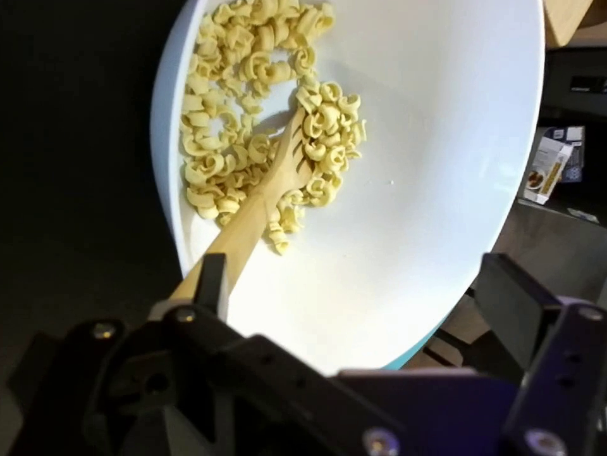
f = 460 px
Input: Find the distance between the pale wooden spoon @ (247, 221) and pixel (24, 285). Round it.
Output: 7 inches
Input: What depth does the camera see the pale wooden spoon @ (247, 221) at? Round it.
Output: 9 inches
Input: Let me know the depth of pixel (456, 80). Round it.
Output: 14 inches
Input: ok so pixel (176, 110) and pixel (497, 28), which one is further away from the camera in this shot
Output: pixel (497, 28)
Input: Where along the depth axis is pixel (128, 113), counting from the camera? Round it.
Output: 12 inches
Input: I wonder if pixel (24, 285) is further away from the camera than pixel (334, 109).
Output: no
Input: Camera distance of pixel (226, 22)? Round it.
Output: 13 inches
